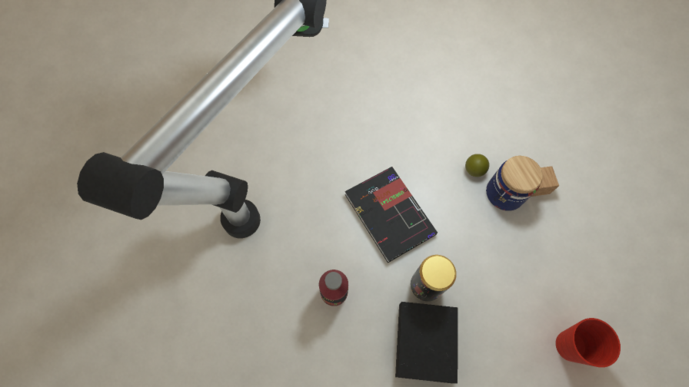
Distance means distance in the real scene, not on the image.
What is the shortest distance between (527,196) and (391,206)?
0.27 metres

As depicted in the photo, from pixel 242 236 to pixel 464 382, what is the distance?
1.703 ft

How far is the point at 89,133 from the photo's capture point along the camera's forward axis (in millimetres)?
1039

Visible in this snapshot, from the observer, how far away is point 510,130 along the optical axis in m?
1.05

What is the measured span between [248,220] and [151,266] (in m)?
0.22

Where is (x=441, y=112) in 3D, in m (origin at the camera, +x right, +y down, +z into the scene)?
(0.233, -0.194, 1.071)

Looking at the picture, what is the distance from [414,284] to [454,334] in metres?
0.12

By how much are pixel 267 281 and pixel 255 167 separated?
0.26m

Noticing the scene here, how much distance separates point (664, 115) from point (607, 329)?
592 mm

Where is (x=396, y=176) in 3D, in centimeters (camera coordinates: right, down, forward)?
(11.4, -3.6, 98.5)

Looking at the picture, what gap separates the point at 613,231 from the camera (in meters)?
0.96

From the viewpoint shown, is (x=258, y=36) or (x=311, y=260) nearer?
(x=258, y=36)

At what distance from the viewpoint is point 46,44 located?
3.732 feet

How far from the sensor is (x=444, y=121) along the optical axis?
1.06 meters

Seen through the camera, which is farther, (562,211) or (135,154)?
(562,211)

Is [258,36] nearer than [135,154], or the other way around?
[135,154]

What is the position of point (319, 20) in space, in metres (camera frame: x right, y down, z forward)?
(-0.040, -0.278, 0.719)

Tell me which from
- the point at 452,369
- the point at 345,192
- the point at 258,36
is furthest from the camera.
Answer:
the point at 345,192

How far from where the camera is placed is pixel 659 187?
100.1cm

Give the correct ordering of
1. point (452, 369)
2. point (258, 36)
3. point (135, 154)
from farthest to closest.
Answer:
point (452, 369) > point (258, 36) > point (135, 154)

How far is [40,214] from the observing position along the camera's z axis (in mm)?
962

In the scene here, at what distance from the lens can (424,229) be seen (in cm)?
93.9

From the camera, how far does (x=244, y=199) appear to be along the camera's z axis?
82.8 centimetres
